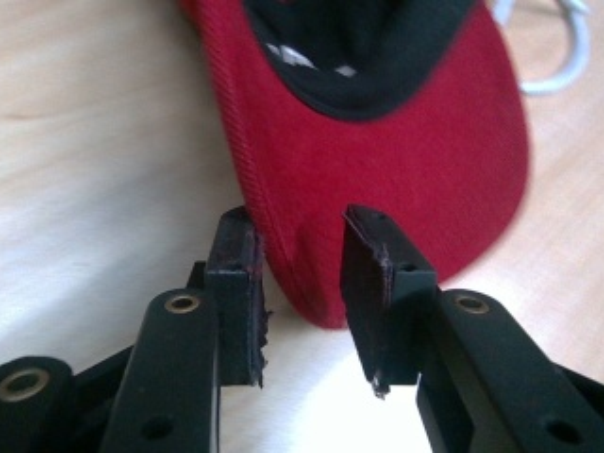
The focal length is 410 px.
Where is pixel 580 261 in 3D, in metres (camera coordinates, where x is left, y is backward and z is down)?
(-0.130, -0.204, 0.016)

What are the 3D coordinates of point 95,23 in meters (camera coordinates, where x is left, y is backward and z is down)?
(0.093, -0.175, -0.091)

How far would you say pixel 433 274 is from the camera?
77mm

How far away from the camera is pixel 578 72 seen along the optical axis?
26.1 centimetres

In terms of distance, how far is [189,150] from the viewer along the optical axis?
0.546 feet

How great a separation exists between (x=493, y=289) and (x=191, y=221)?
5.16 inches

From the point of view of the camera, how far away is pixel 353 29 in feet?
0.64

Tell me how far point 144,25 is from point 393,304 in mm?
175

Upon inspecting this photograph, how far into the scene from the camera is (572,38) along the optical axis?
0.894 feet

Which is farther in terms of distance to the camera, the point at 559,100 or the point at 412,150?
the point at 559,100

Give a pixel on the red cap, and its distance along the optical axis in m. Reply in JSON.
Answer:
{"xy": [391, 161], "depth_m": 0.186}

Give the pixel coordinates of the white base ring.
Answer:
(572, 61)

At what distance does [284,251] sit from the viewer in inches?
4.25

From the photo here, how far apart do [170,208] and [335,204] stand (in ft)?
0.21

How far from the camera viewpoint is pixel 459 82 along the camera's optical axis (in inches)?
8.60

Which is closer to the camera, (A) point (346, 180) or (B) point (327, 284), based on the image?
(B) point (327, 284)

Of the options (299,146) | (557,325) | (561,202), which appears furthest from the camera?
(561,202)

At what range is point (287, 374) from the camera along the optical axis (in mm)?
144

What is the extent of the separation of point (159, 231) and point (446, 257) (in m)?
0.12
